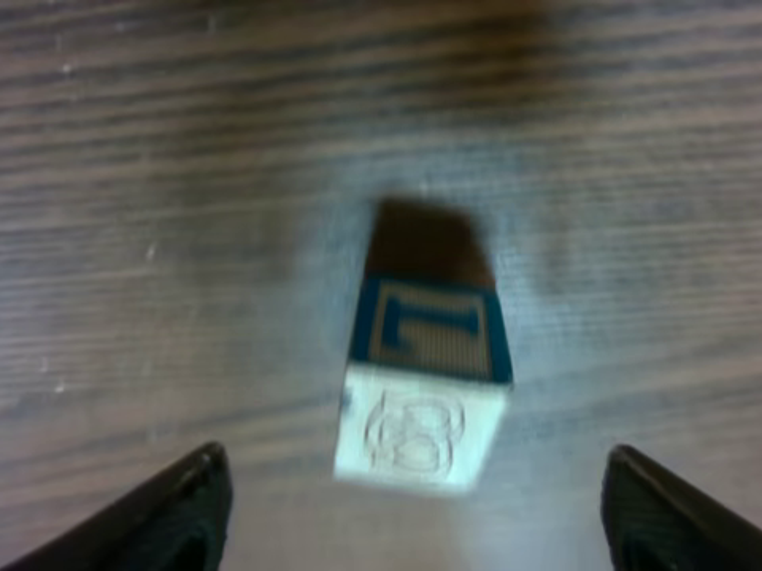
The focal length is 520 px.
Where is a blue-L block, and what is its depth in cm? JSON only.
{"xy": [427, 324], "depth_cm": 9.7}
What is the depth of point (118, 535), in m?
0.061
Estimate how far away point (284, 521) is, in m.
0.164
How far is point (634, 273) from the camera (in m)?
0.107
